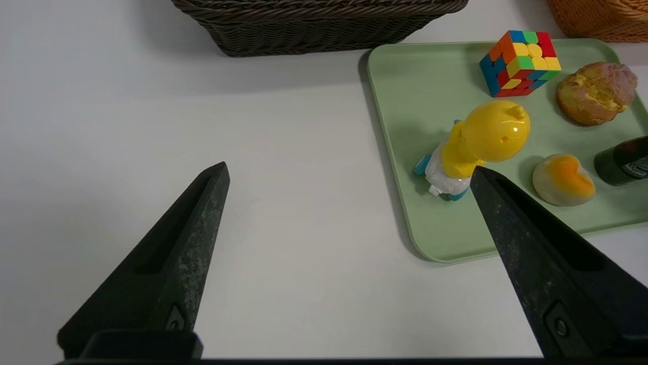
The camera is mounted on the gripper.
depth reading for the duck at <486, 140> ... 269 mm
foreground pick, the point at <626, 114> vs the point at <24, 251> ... the point at <24, 251>
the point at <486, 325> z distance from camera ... 322 mm
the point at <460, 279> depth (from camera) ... 333 mm
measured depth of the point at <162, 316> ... 69 mm
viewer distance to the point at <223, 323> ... 287 mm
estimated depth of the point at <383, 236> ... 336 mm
